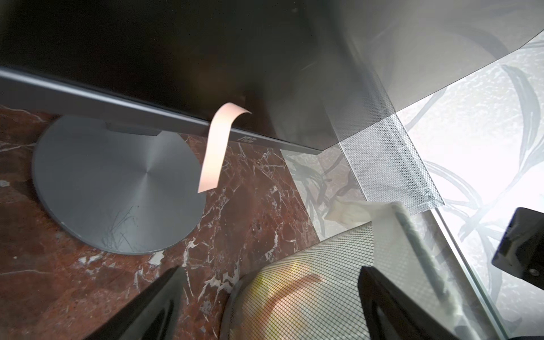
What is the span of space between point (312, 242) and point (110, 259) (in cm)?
56.4

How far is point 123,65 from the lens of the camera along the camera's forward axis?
0.235 ft

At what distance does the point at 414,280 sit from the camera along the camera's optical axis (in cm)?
14.7

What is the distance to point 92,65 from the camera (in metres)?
0.068

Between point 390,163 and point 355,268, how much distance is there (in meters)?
0.571

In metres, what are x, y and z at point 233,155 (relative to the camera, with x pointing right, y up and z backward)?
(-0.093, 0.032, -0.480)

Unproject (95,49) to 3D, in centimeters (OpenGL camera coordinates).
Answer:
(-5.9, 3.7, -6.4)

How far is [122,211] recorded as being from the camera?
0.719ft

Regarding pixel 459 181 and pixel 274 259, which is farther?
pixel 459 181

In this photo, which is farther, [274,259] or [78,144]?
[274,259]

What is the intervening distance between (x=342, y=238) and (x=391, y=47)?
19.7 cm

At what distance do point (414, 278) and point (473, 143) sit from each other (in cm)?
66.7

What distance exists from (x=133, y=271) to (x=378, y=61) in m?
0.312

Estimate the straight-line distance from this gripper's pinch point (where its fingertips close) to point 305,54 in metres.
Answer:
0.115

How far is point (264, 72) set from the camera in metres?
0.109

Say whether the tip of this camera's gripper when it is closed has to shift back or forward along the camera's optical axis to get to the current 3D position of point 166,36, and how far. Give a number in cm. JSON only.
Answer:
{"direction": "back", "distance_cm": 2.6}

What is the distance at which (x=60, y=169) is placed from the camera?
0.190 metres

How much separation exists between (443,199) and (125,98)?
2.677ft

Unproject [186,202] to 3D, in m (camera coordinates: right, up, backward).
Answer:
(-0.131, -0.048, -0.295)

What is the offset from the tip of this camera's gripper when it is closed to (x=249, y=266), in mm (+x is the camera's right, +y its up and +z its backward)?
(-41, -124, -270)

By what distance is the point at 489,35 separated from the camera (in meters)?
0.199

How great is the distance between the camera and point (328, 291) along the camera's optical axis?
0.669 feet

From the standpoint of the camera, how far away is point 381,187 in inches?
26.42

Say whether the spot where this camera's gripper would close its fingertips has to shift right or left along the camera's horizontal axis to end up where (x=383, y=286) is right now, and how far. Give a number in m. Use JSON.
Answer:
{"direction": "right", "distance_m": 0.045}

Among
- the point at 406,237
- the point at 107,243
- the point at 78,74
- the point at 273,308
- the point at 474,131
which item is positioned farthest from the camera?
the point at 474,131

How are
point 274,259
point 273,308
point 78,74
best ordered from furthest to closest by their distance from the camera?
point 274,259 > point 273,308 > point 78,74

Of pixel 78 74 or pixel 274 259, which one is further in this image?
pixel 274 259
